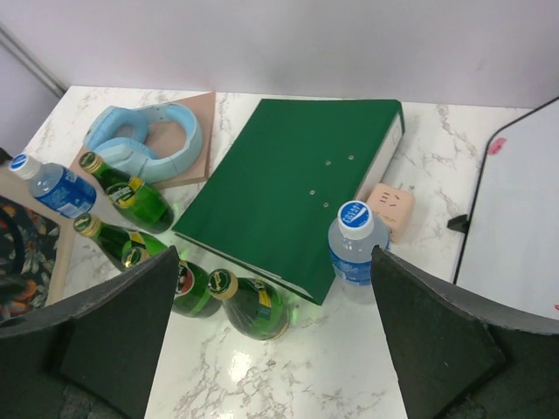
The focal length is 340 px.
**Question:** From the camera's point of view, which way should the gripper move to reach the green-capped bottle @ <136, 200>, right or left?
(A) right
(B) left
**Answer:** (B) left

**Question:** When rendering a z-buffer whose values increase with distance from the camera, which has the smaller value, the green-capped bottle @ <136, 200> or the bottle cap @ <355, 222>?
(A) the green-capped bottle
(B) the bottle cap
**Answer:** (B) the bottle cap

**Question:** Would it be incorrect to say the green-capped bottle @ <136, 200> sits farther from the lens than the bottle cap @ <355, 222>?
(A) no
(B) yes
**Answer:** (A) no

**Question:** In a mirror-image copy of the picture, is the bottle cap @ <355, 222> farther right than the green-capped bottle @ <136, 200>?
(A) yes
(B) no
**Answer:** (B) no

